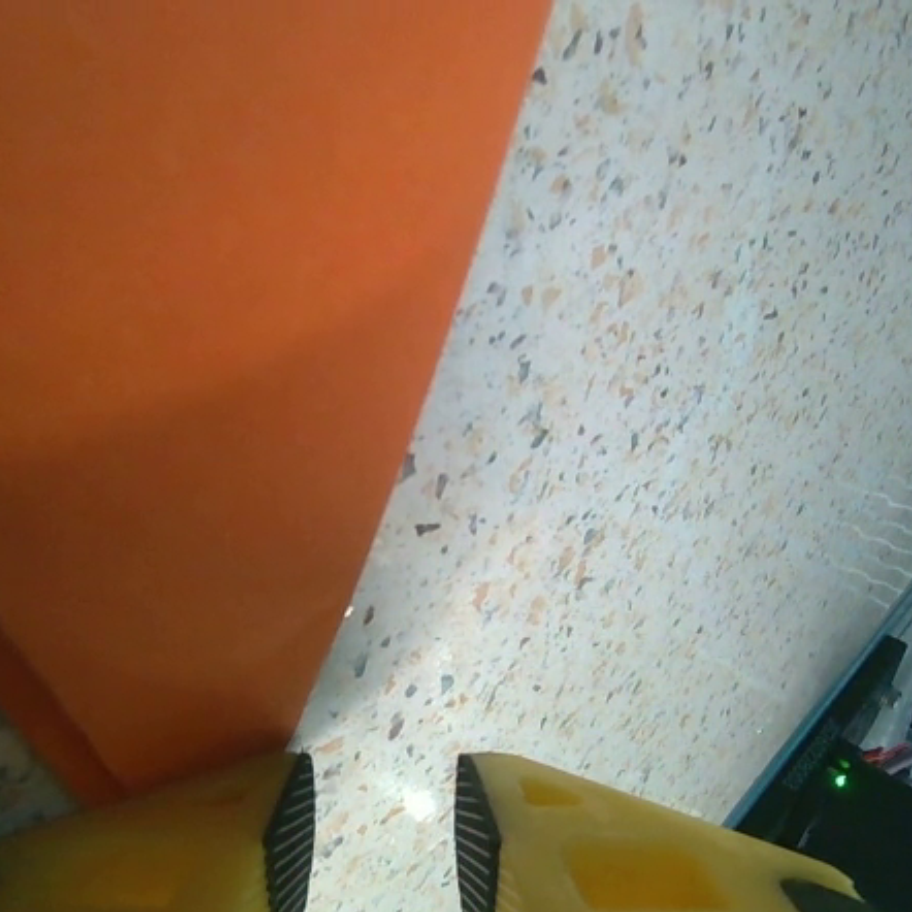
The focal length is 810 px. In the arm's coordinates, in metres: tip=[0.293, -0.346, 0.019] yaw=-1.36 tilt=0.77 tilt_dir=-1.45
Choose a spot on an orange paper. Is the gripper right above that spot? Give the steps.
Orange paper: at (124, 372)
Spot straight below the gripper: (331, 747)
Error right in the image ~ -0.018 m
Error up in the image ~ 0.054 m
Image right, in the arm's axes = (cos(yaw), sin(yaw)) = (cos(-1.36), sin(-1.36)) = (0.209, -0.978)
Image up, in the arm's axes = (-sin(yaw), cos(yaw)) = (0.978, 0.209)
Move = error right * image right + error up * image up = -0.018 * (0.209, -0.978) + 0.054 * (0.978, 0.209) = (0.049, 0.029) m
Goal = tip + move = (0.293, -0.346) + (0.049, 0.029) = (0.342, -0.317) m
Length of the move = sqrt(0.049**2 + 0.029**2) = 0.057 m
Lined up (within 0.02 m)? 0.057 >= 0.02, so no
